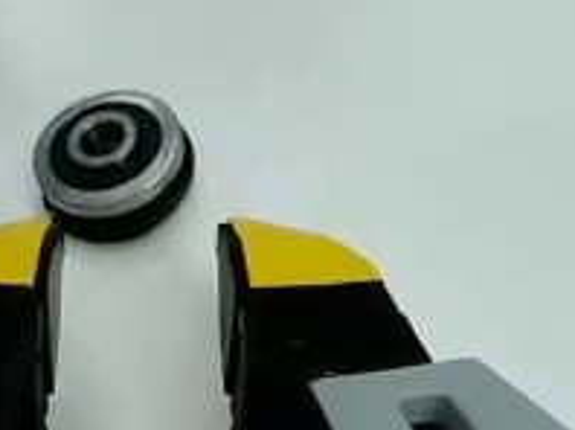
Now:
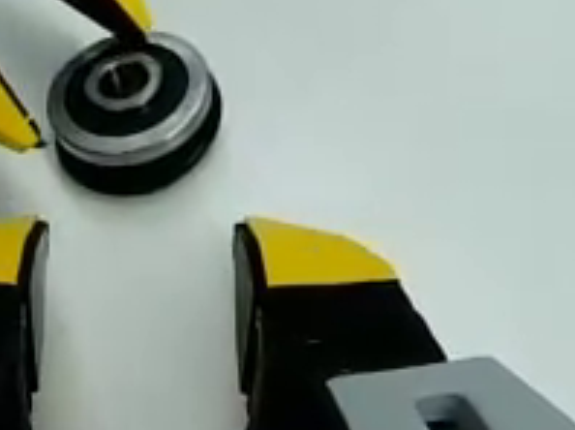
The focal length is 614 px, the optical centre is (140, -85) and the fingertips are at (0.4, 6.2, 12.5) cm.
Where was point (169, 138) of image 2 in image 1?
[146, 189]
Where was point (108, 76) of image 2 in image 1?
[88, 134]
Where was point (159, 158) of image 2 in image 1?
[136, 209]
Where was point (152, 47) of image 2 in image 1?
[128, 106]
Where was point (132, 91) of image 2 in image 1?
[110, 148]
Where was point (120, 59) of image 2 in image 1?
[98, 117]
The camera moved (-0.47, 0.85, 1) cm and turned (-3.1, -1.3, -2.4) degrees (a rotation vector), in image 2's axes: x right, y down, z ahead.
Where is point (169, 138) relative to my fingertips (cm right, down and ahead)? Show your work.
Same point in image 1: (146, 189)
Lens distortion: too large to triangulate
Depth ~ 13.2 cm
Right of the camera ~ 0.7 cm
Down from the camera ~ 5.0 cm
Offset = (right, down, depth) - fingertips = (0.7, 5.0, 13.2) - (0.4, 6.2, 12.5) = (0.3, -1.2, 0.7) cm
Between the fingers? maybe
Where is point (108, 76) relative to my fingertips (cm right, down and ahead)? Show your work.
Same point in image 1: (88, 134)
Lens distortion: too large to triangulate
Depth ~ 15.0 cm
Right of the camera = (x - centre x) * depth / focal length = (108 - 140) * 15.0 / 614 = -0.8 cm
Down from the camera = (y - centre y) * depth / focal length = (76 - (-85)) * 15.0 / 614 = 3.9 cm
Offset = (right, down, depth) - fingertips = (-0.8, 3.9, 15.0) - (0.4, 6.2, 12.5) = (-1.2, -2.3, 2.5) cm
Between the fingers? no
